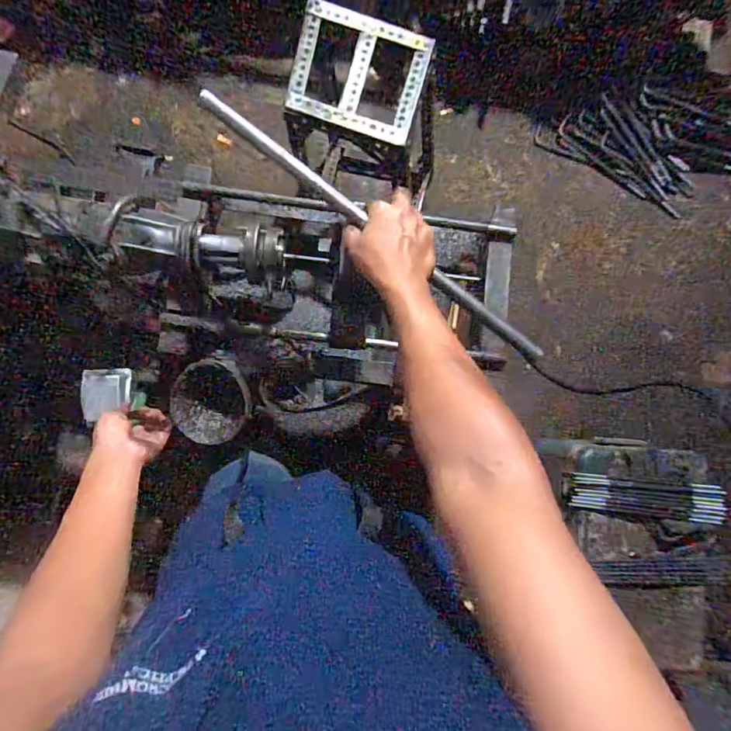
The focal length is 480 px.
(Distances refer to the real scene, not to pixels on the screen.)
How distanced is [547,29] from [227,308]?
1.337 meters

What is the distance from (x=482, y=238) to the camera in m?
0.788

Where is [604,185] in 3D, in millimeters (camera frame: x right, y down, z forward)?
(814, -611, 1620)

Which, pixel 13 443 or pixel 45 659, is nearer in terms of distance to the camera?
pixel 45 659

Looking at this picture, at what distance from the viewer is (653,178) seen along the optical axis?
158.8 centimetres

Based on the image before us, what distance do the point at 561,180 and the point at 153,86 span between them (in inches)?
53.55

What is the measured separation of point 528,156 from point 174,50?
1.169 meters

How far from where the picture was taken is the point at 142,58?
1469 mm

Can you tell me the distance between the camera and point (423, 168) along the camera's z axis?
140.4 cm

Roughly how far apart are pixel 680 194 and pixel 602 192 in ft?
0.765

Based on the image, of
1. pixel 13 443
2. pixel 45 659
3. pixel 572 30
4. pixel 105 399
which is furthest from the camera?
pixel 572 30

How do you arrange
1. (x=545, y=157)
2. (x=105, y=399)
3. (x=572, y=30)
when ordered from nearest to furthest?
(x=105, y=399)
(x=572, y=30)
(x=545, y=157)

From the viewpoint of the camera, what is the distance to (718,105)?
1.499m

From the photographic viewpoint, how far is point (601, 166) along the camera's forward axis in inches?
63.16

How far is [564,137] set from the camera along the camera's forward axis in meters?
1.564

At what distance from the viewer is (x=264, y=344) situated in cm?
76.8

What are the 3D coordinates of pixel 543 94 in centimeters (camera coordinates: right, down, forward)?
(55.1, -83.9, 147.4)

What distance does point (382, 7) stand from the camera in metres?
1.404

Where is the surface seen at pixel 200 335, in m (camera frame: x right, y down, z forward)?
(-0.258, -0.047, 0.746)

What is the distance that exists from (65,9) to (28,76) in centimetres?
22.4

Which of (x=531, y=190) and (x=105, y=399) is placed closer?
(x=105, y=399)

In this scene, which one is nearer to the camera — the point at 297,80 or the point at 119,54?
the point at 297,80

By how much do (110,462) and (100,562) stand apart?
119 mm
